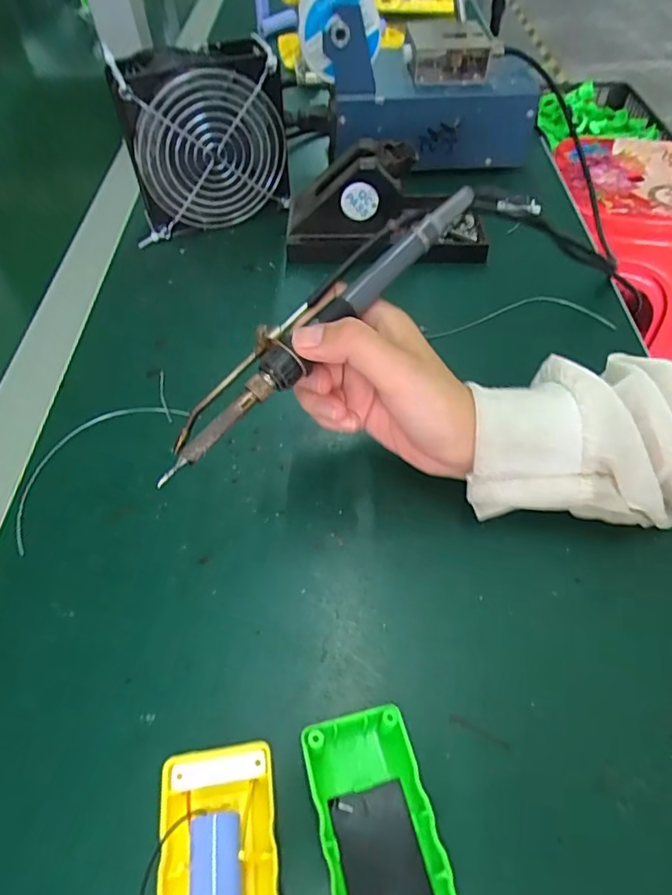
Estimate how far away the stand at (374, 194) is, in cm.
42.9
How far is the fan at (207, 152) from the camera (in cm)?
43.0
